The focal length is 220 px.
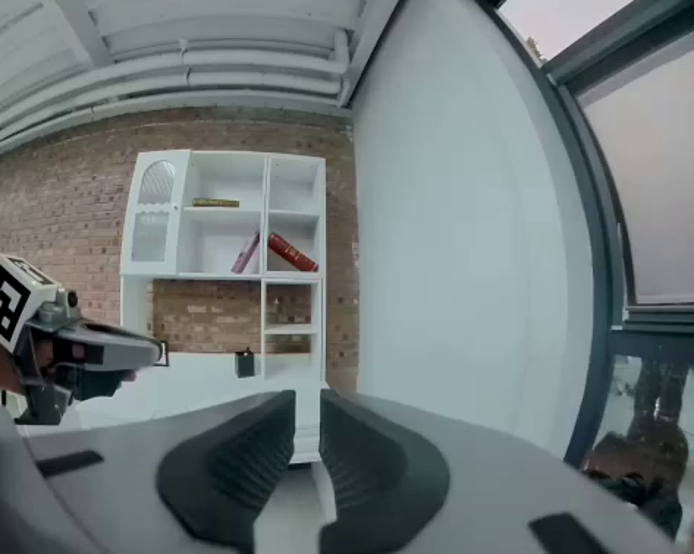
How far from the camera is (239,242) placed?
1151mm

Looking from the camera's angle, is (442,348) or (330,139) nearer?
(442,348)

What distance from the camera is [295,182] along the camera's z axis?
4.214ft

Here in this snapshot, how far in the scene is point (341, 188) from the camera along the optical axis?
1.465m

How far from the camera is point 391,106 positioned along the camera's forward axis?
3.363 feet

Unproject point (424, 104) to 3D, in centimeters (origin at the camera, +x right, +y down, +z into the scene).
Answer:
(34.2, -70.7, 79.1)

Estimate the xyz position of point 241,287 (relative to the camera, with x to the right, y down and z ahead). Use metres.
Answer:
(-0.615, 0.062, 1.201)

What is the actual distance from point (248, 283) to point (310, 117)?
4.199ft

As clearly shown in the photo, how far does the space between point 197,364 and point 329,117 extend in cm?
189.8

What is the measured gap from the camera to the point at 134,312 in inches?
31.72

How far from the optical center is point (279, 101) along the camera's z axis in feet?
4.333

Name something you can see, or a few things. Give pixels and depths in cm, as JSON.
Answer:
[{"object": "red book", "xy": [292, 254], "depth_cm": 103.7}]

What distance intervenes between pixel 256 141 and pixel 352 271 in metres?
1.100

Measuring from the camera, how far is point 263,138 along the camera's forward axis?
1308mm

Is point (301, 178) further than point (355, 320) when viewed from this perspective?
No

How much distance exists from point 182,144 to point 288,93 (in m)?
0.790

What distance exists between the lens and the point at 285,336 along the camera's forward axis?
1253 millimetres

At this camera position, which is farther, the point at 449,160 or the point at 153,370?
the point at 153,370
